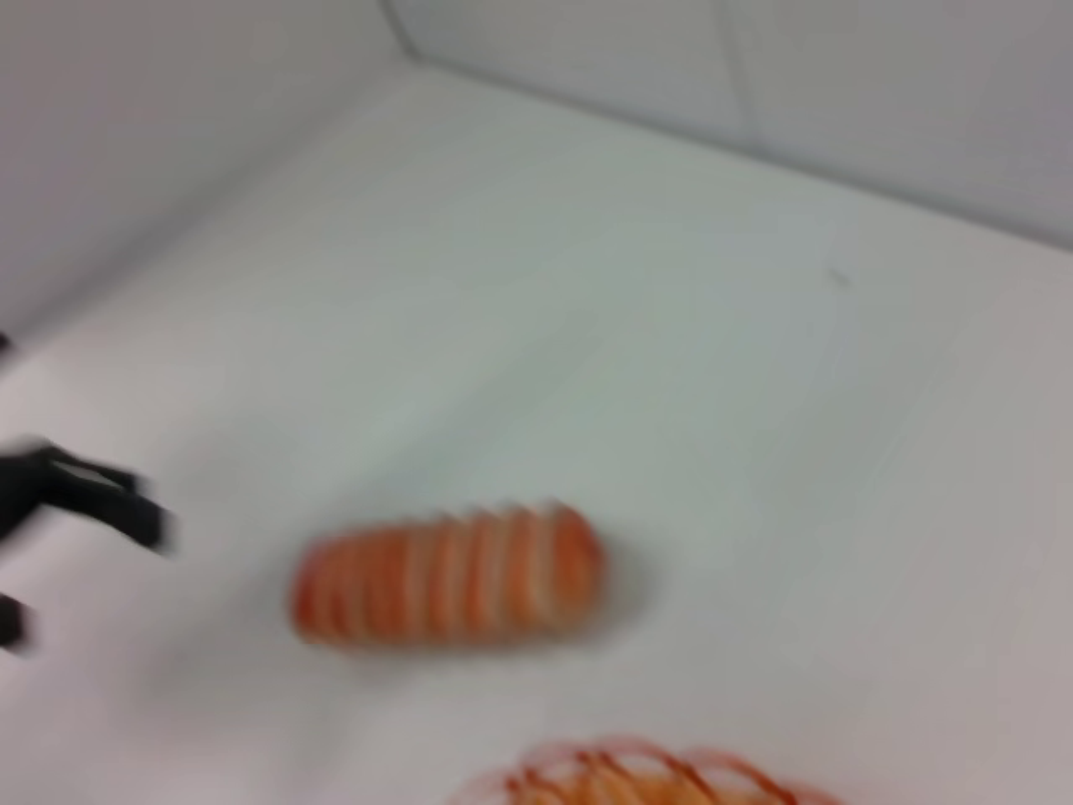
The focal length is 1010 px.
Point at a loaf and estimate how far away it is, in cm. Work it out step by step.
Position in the image: (450, 576)
Edge pixels: (292, 596), (608, 566)
Span in pixels = √((608 - 292)² + (596 - 566)²) = 317 px
Actual span ≈ 13.4 cm
Depth = focal length · actual span / span in pixels = 1010 · 13.4 / 317 = 42.7 cm
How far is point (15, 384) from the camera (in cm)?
70.3
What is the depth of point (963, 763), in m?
0.327
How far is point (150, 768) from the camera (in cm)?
44.4
